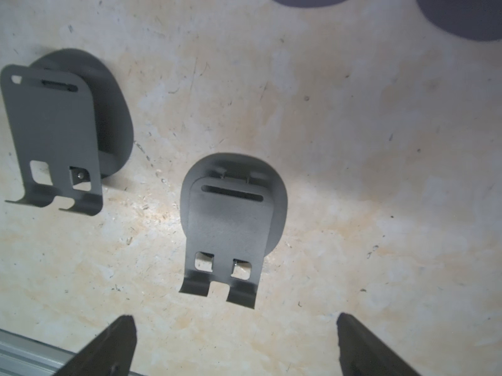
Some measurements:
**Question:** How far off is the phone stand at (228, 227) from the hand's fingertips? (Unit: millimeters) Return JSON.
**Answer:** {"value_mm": 63}

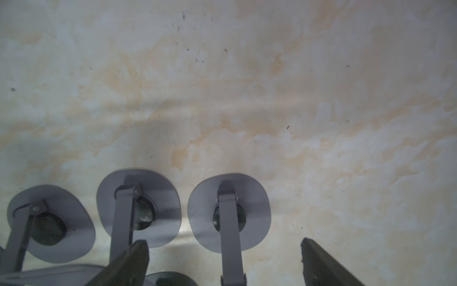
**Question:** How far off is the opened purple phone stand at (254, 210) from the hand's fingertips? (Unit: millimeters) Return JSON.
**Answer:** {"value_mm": 72}

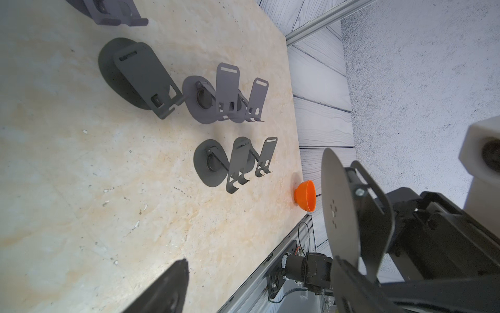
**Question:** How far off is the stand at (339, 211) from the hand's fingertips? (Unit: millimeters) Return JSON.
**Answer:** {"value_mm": 60}

